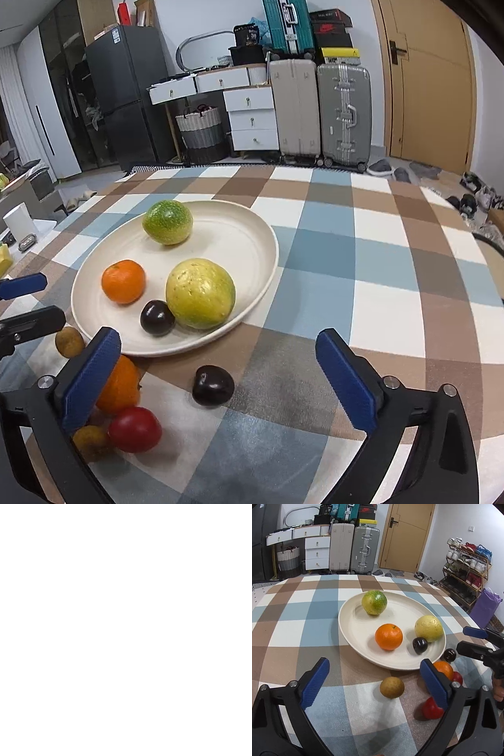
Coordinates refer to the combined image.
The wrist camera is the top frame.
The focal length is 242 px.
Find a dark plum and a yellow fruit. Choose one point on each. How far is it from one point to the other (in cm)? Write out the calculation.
Dark plum: at (156, 317), depth ≈ 18.0 cm
Yellow fruit: at (200, 294), depth ≈ 16.2 cm
Gap across the image ≈ 4.1 cm
Depth gap = 18.0 - 16.2 = 1.8 cm
Total distance = √(gap across the image² + depth gap²) = √(4.1² + 1.8²) = 4.5 cm
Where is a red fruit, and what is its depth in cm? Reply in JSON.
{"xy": [134, 429], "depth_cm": 11.2}
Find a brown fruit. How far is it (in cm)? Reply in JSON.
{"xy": [70, 341], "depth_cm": 17.1}
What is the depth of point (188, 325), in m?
0.176
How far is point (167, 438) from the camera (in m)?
0.127
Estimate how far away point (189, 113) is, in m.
1.817
